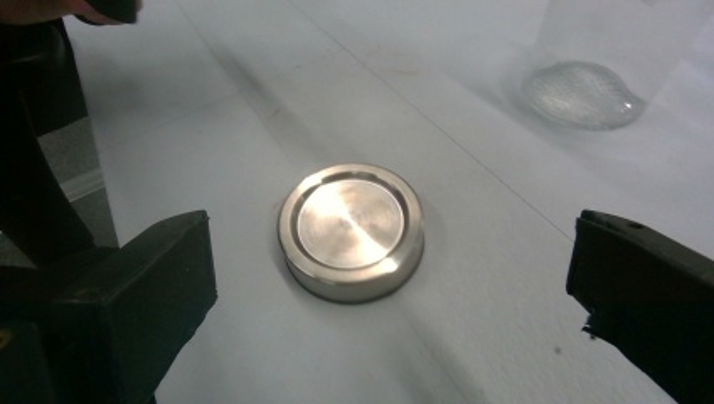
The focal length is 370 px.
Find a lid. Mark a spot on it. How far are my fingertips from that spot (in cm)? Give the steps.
Where the fingertips would meet: at (385, 223), depth ≈ 11.2 cm
Lid: at (351, 223), depth ≈ 17.8 cm
Ahead = object depth - fingertip depth = 17.8 - 11.2 = 6.6 cm
Right of the fingertips ≈ -1.1 cm
Down from the fingertips ≈ 0.4 cm
Total distance = sqrt(ahead^2 + right^2 + down^2) = sqrt(6.6^2 + (-1.1)^2 + 0.4^2) = 6.7 cm
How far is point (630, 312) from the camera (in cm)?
7.2
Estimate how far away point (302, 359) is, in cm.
15.9
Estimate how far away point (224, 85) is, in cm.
28.3
